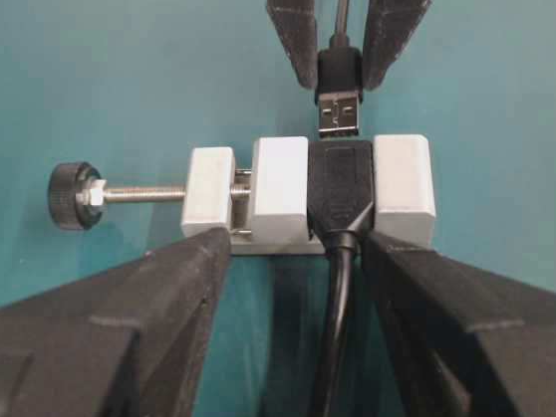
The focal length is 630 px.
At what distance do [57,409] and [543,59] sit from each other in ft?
0.688

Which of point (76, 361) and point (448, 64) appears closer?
point (76, 361)

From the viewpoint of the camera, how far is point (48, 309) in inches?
3.70

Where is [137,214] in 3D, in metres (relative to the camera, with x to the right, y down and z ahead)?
(-0.047, 0.002, 0.210)

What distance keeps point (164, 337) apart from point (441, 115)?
150 mm

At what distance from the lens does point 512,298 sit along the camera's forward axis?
106 mm

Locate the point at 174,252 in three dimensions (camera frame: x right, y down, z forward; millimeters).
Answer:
(-21, 9, 131)

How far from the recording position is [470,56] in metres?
0.234

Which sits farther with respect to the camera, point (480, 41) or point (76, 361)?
point (480, 41)

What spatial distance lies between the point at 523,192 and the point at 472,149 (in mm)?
22

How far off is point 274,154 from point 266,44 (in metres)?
0.075

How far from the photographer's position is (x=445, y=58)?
9.21 inches

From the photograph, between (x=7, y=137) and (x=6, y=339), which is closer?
(x=6, y=339)

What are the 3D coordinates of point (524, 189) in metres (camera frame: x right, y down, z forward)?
(0.079, -0.006, 0.203)

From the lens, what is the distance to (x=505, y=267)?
0.620ft

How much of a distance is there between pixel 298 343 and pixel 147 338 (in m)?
0.100

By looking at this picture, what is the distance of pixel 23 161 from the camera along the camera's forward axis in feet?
0.741

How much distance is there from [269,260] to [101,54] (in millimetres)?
112

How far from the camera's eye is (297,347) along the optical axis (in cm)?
18.5

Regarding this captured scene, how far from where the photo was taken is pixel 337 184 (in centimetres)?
17.5

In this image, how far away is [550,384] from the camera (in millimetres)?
89
